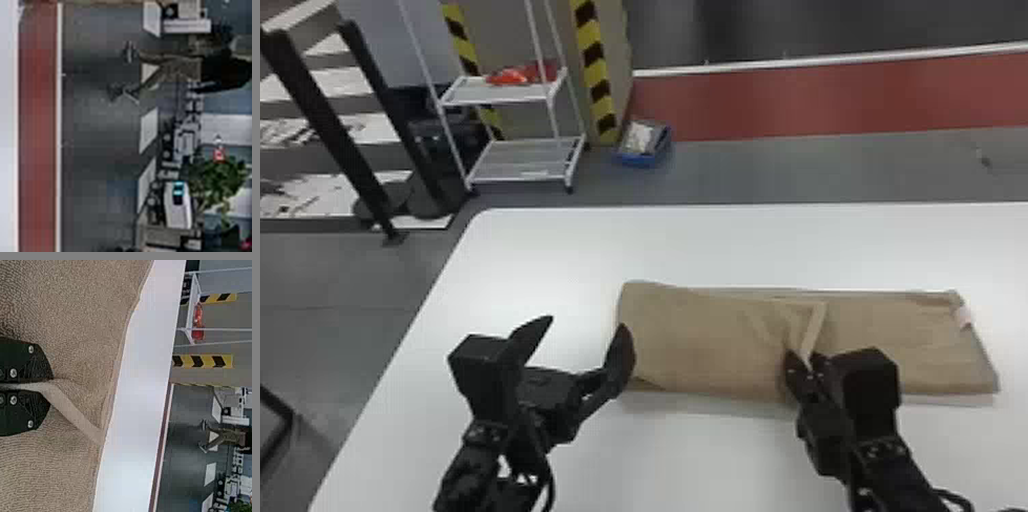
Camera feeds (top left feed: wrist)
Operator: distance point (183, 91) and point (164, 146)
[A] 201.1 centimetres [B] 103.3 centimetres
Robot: [A]
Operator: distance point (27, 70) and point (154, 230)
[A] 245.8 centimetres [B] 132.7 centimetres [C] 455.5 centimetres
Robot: [C]
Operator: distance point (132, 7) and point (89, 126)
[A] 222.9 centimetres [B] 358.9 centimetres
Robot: [A]
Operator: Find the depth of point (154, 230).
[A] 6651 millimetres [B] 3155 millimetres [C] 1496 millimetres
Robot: [A]
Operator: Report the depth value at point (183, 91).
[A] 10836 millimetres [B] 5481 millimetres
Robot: [A]
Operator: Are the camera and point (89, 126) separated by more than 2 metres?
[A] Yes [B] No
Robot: [A]
